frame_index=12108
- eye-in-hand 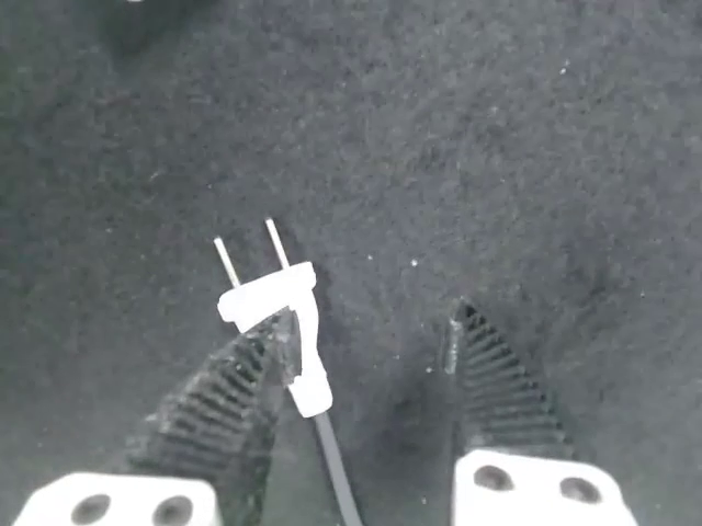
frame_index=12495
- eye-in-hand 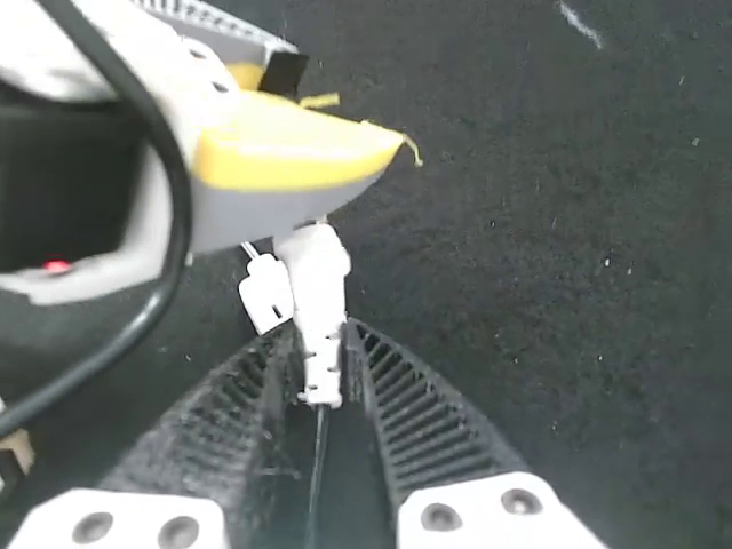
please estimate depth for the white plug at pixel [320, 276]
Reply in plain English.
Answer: Looks like 122 millimetres.
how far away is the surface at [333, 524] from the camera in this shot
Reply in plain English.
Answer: Around 191 millimetres.
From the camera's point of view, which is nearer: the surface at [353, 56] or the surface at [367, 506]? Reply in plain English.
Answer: It looks like the surface at [367, 506] is nearer.
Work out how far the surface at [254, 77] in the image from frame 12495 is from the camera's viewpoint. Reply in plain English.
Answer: It's roughly 143 millimetres from the lens.
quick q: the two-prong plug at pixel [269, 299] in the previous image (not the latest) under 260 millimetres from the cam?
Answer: yes
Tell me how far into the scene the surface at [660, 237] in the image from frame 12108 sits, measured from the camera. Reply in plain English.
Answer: About 138 millimetres.
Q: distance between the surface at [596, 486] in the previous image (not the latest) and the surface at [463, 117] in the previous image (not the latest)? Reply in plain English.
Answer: Just about 86 millimetres.
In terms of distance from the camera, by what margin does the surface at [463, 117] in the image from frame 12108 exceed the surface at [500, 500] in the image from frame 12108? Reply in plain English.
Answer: The surface at [463, 117] in the image from frame 12108 is 53 millimetres farther back.
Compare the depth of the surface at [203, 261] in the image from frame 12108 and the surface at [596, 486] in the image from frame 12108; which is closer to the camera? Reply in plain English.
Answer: Going with the surface at [596, 486] in the image from frame 12108.
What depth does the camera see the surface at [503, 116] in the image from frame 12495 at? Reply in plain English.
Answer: 256 millimetres.
